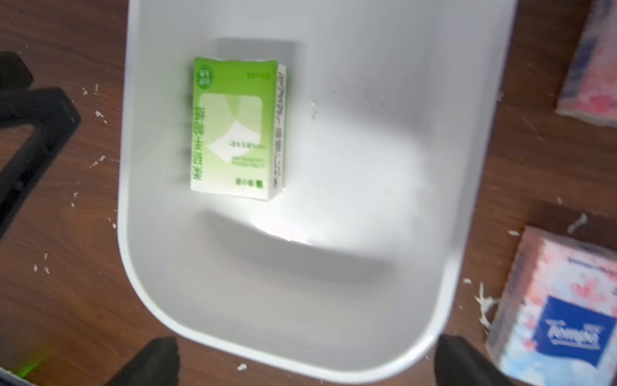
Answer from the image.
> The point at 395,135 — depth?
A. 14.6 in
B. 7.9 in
B
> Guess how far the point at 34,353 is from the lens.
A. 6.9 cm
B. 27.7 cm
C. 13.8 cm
B
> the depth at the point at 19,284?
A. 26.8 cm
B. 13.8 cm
A
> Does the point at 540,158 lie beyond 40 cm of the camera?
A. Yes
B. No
B
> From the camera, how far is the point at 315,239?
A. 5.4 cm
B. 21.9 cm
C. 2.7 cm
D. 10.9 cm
B
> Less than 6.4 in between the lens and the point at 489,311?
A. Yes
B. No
B
